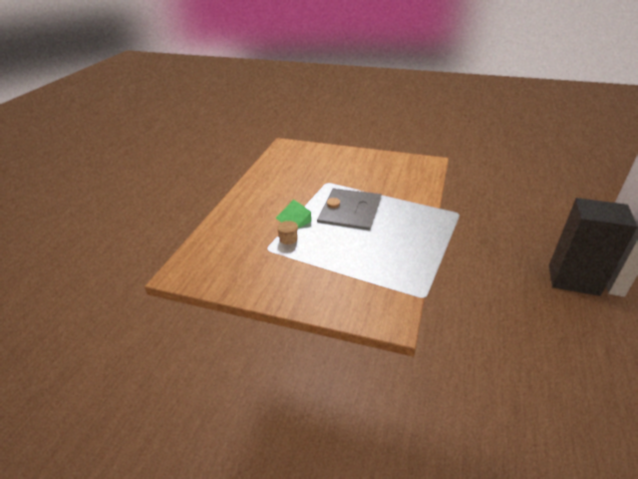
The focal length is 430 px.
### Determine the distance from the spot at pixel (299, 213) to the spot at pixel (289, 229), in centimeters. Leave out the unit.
10.1

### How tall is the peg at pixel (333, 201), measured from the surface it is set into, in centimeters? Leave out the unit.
1.1

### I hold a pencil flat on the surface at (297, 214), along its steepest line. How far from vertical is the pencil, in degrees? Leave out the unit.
64

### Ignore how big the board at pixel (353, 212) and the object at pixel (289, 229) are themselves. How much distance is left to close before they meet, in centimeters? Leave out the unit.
7.7

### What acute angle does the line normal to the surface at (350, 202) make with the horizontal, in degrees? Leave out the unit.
90

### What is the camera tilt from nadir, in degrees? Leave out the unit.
52

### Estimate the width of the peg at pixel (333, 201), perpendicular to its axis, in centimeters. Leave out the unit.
3.8

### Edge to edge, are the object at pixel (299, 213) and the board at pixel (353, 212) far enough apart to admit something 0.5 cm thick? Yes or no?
yes

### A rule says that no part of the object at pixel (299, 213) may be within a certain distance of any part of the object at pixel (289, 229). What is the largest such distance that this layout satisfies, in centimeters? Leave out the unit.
0.8

